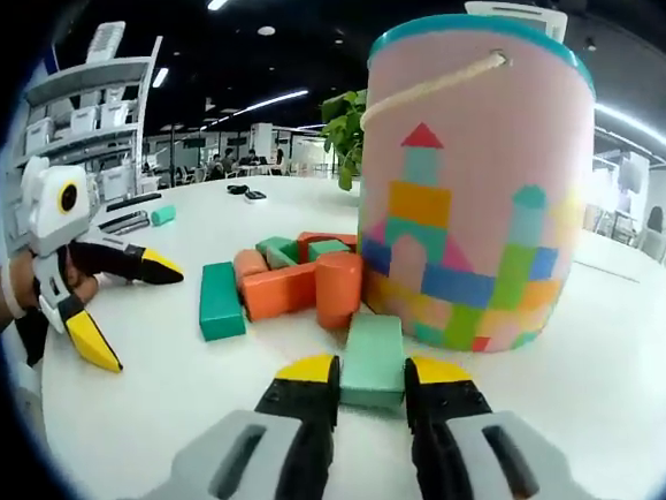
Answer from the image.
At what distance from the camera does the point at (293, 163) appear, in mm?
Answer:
Estimated at 5557 mm.
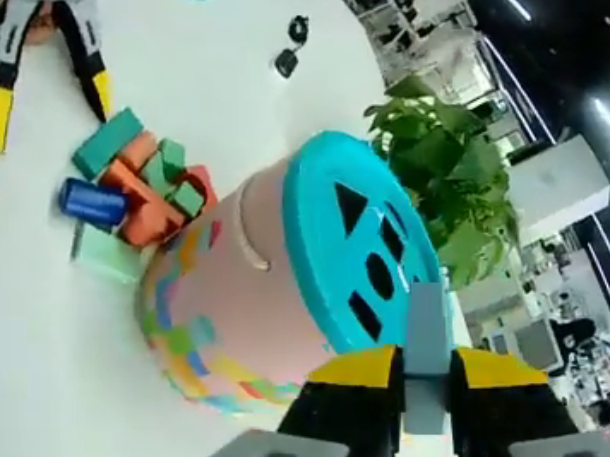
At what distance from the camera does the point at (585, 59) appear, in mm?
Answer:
Estimated at 2759 mm.
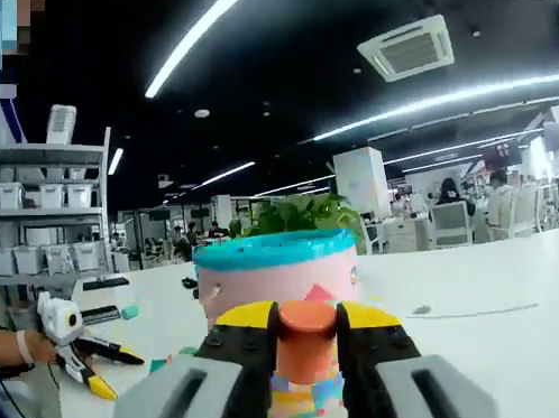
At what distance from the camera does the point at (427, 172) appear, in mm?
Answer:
Estimated at 5077 mm.
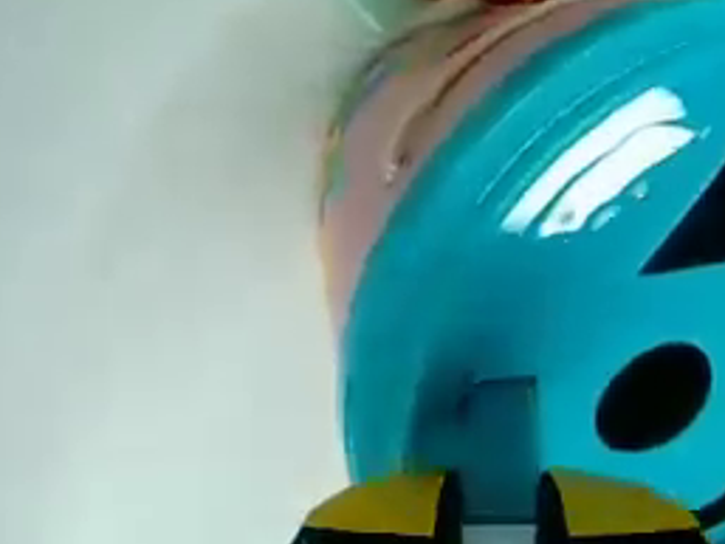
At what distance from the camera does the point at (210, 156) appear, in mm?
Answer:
Estimated at 289 mm.
